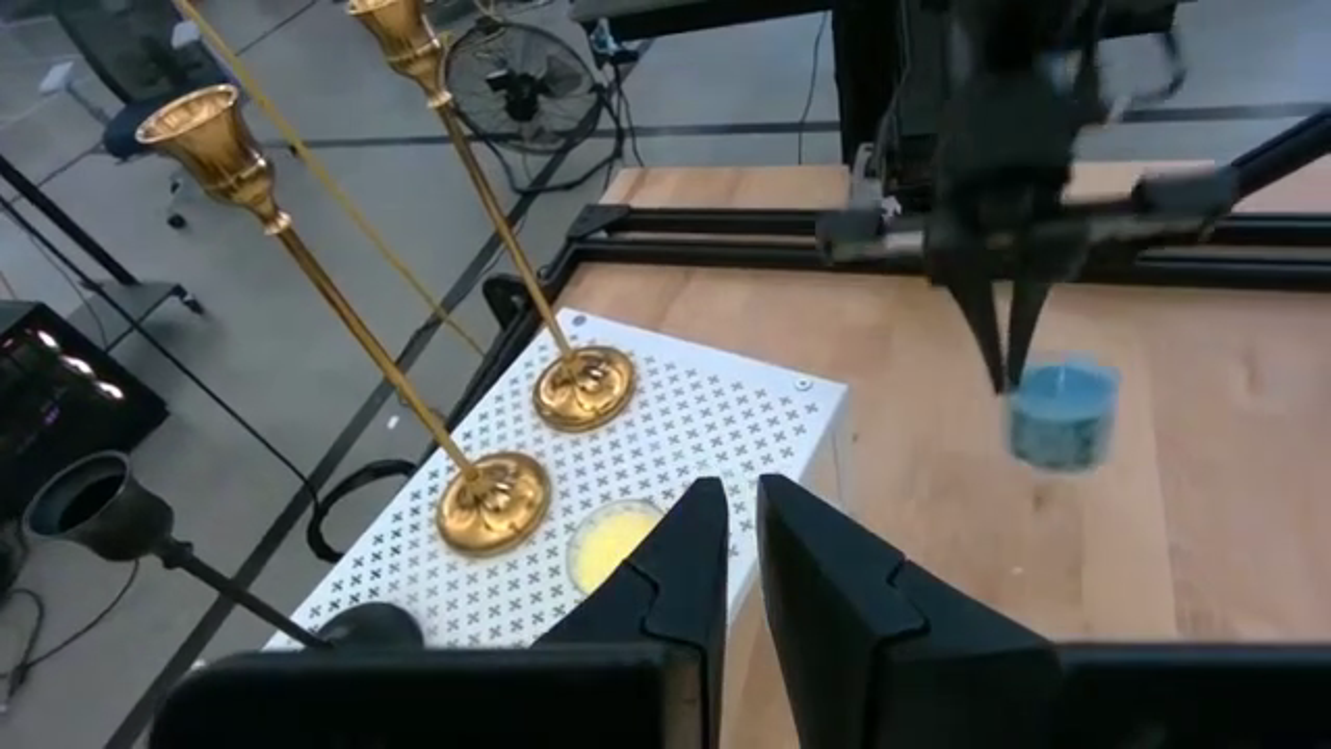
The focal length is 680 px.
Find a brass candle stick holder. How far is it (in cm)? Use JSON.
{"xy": [496, 492], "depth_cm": 37.2}
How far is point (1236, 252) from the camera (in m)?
0.531
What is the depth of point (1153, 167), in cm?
62.7
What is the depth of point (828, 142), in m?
2.383
